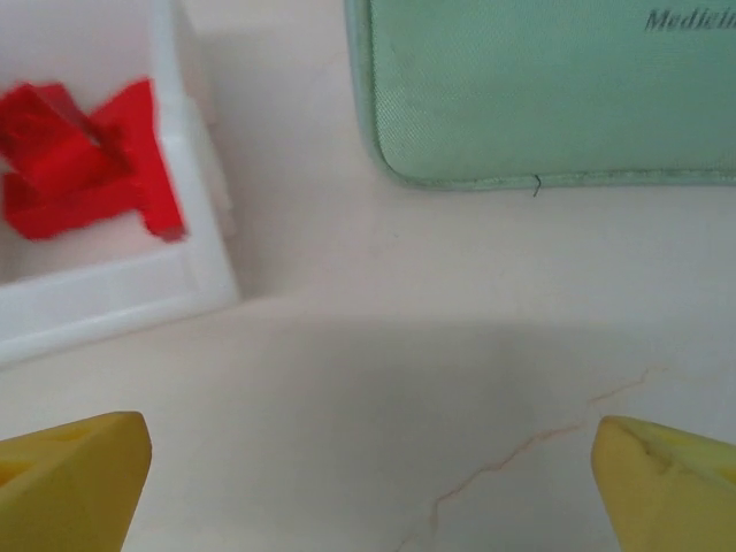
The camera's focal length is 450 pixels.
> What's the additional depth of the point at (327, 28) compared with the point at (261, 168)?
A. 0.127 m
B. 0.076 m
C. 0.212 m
B
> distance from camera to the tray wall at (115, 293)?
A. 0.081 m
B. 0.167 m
B
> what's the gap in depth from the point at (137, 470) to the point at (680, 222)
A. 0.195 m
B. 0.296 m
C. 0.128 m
C
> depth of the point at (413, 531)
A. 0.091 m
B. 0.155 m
B
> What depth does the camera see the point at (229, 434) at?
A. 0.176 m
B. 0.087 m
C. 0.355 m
A
